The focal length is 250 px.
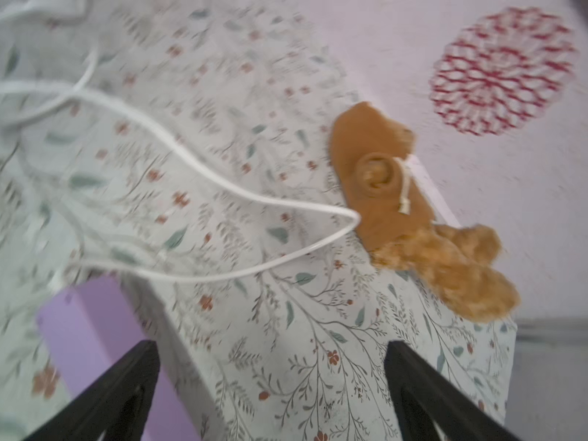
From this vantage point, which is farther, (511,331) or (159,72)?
(511,331)

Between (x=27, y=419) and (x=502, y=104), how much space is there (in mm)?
678

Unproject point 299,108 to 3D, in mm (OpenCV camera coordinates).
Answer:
(7, -175, 410)

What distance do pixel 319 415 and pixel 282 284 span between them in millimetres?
134

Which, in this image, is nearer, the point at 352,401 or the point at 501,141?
the point at 352,401

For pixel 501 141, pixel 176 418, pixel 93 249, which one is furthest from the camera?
pixel 501 141

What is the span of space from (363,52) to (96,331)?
0.599 m

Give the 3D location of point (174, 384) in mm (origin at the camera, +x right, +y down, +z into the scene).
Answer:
(-105, 133, 207)

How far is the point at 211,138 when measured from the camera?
11.88 inches

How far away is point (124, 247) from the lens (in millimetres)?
216

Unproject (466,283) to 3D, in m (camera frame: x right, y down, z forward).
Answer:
(0.200, 0.069, 0.310)

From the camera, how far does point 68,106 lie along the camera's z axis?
0.224m

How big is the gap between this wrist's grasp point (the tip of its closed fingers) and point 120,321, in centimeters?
13.0

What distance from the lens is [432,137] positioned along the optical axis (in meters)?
0.527

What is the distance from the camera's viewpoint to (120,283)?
207 mm

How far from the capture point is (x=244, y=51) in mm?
382

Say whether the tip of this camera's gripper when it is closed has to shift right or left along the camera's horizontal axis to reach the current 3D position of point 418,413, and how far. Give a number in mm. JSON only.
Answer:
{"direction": "right", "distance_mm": 49}

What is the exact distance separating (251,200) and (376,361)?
0.836 ft

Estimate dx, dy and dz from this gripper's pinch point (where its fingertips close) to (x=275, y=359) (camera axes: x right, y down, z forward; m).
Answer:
(-0.013, 0.089, 0.168)

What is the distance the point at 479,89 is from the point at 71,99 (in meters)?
0.592

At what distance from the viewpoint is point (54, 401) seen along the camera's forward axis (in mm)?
166

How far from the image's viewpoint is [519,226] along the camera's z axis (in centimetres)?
51.8

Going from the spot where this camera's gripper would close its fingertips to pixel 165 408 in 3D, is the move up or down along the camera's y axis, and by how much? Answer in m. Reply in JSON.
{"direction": "down", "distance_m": 0.073}

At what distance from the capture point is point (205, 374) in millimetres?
223

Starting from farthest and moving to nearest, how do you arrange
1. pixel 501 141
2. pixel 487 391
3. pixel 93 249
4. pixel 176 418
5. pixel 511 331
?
1. pixel 511 331
2. pixel 501 141
3. pixel 487 391
4. pixel 93 249
5. pixel 176 418

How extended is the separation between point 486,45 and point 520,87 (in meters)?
0.082

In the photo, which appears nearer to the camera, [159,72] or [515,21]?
[159,72]
